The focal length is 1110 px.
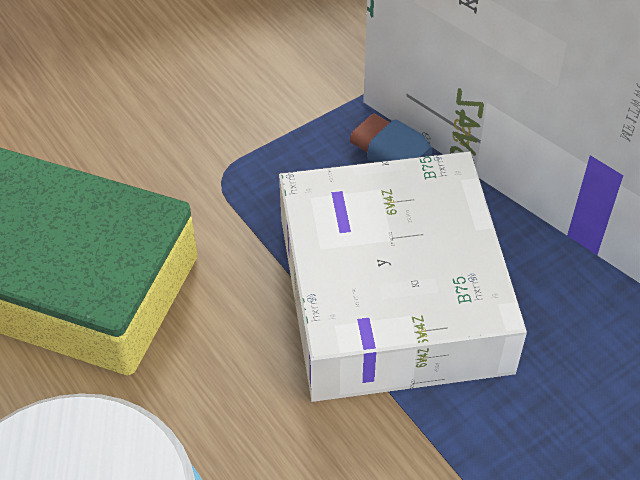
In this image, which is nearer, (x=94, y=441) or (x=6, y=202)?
(x=94, y=441)

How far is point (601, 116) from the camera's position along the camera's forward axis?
357 millimetres

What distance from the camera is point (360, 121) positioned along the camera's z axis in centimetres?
44.4

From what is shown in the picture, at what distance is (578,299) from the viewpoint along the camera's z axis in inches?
15.41

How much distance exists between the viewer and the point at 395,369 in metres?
0.357

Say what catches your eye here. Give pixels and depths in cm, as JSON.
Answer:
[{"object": "plug", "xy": [389, 140], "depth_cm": 42.2}]

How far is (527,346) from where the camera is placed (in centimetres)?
38.0

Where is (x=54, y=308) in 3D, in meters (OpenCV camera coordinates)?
(-0.085, 0.022, 0.354)

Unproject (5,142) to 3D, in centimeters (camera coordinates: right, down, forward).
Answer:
(-12.5, -3.9, 43.9)

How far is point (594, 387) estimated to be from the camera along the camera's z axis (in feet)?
1.213

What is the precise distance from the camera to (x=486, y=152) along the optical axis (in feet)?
1.351

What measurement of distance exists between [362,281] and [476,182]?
5.9cm

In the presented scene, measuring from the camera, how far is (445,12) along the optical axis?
381 millimetres

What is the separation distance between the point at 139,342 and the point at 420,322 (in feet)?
0.309

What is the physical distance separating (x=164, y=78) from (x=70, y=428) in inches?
9.40

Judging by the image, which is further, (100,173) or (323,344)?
(100,173)

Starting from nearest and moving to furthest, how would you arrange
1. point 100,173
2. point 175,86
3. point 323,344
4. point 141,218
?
1. point 323,344
2. point 141,218
3. point 100,173
4. point 175,86

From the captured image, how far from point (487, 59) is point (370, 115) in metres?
0.067
